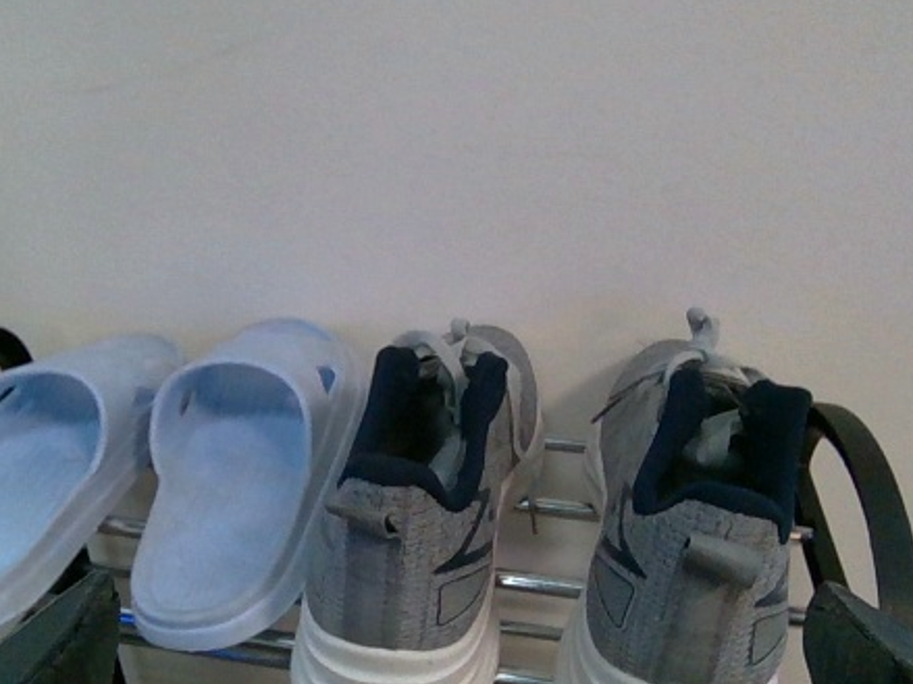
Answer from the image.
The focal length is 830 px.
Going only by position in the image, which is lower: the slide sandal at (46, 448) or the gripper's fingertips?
The gripper's fingertips

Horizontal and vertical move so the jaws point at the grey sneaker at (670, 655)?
Right 3.2 inches, down 5.2 inches

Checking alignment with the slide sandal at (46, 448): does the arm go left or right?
Left

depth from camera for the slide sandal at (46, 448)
About 16.9 inches

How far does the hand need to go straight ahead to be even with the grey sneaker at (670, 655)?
About 4.7 inches

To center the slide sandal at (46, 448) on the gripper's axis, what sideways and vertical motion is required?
Left 7.5 inches, down 6.3 inches

